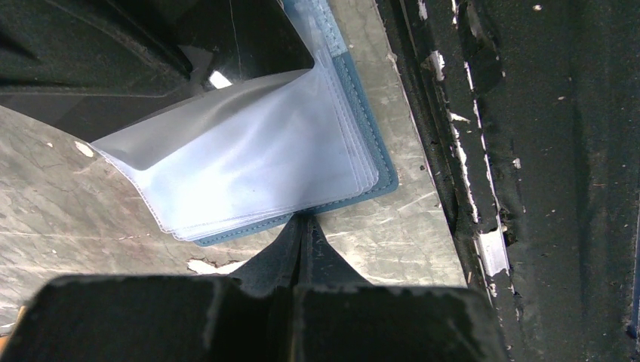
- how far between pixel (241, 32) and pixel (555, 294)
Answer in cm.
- 18.5 cm.
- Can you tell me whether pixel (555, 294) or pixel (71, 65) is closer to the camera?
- Pixel (71, 65).
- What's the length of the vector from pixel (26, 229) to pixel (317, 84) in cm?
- 17.9 cm.
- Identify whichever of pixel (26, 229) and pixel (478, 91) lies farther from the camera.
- Pixel (26, 229).
